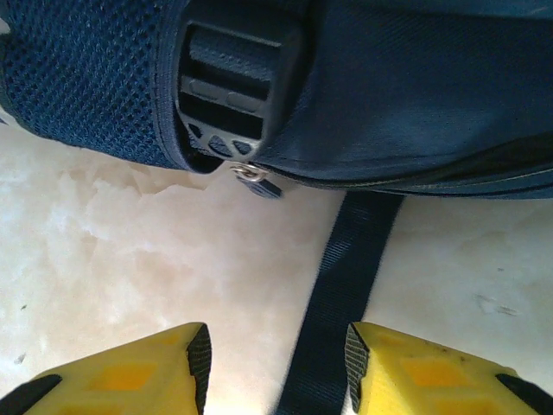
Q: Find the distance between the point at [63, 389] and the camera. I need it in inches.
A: approximately 2.4 inches
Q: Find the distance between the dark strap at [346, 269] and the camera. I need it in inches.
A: approximately 5.9 inches
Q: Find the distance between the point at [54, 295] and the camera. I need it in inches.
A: approximately 7.0 inches
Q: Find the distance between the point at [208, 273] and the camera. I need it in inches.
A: approximately 6.4 inches
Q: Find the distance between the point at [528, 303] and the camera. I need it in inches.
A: approximately 5.3 inches
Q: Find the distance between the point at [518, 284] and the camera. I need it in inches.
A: approximately 5.4 inches
